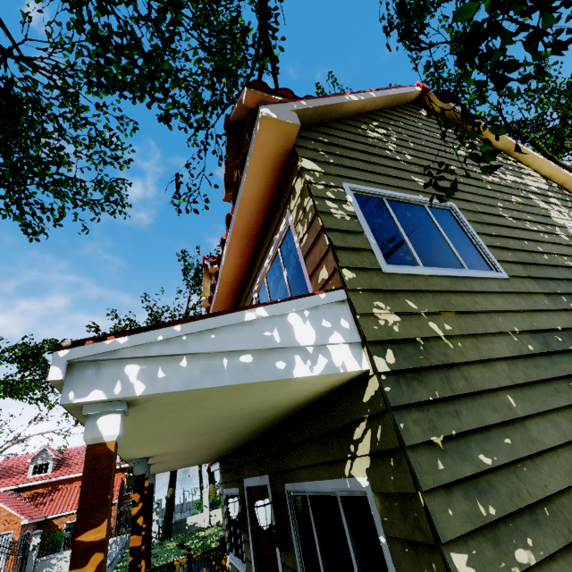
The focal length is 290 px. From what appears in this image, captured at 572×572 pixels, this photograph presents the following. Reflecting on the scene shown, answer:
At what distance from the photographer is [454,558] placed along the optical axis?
163cm

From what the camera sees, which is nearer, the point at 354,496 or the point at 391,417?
the point at 391,417

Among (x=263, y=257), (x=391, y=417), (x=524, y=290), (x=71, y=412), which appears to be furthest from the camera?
(x=263, y=257)

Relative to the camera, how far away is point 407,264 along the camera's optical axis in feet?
10.4

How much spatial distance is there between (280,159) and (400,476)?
3.62 metres

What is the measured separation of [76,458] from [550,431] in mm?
42658

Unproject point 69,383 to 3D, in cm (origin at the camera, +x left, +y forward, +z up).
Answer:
(115, 152, -52)

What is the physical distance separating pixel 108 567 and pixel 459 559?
56.5 ft

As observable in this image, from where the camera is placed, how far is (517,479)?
2.05m

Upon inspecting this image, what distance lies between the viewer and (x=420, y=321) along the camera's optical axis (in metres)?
2.64

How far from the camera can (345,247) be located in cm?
287

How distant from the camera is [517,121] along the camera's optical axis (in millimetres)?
18344

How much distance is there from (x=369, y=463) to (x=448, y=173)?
15.9 ft

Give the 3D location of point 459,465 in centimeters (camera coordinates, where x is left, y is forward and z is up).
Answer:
(-119, 196, -123)

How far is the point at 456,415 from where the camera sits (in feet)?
7.16

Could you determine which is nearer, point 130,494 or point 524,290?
point 524,290

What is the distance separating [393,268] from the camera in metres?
2.94

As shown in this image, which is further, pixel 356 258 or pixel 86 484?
pixel 356 258

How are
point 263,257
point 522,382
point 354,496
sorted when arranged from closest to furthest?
point 354,496 → point 522,382 → point 263,257

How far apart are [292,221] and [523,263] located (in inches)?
130

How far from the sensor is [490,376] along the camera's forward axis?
253 cm

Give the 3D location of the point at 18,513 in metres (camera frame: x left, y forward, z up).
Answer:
(20.88, 22.31, -17.75)

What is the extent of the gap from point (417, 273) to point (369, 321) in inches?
39.2
